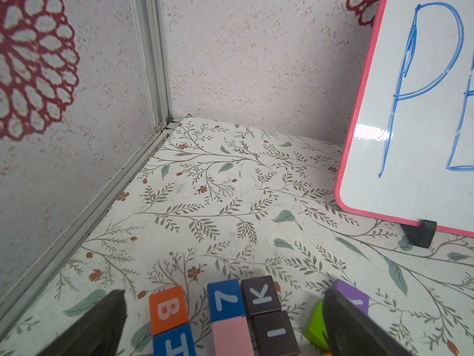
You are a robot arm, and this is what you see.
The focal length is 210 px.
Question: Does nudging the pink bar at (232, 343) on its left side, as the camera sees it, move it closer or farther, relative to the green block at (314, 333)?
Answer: Closer.

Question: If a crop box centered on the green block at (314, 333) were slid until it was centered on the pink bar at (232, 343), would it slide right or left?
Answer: Left.

